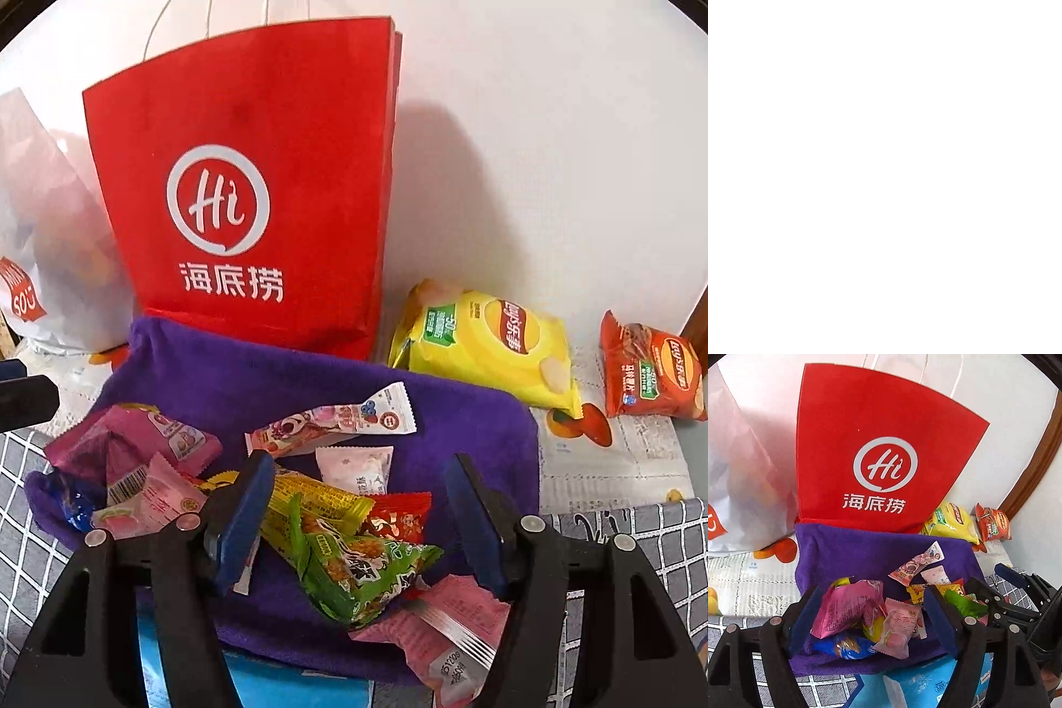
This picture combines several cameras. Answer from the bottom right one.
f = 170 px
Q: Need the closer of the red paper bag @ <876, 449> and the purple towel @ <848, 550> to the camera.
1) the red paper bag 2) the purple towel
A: 1
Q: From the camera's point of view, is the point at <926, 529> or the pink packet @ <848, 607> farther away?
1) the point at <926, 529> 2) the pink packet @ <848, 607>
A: 1
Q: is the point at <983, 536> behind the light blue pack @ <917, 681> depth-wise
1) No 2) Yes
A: 2
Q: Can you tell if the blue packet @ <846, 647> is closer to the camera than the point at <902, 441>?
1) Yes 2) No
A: 1
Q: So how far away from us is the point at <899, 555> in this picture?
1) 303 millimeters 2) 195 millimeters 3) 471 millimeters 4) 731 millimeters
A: 1
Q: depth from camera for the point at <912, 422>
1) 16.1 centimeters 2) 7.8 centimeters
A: 1
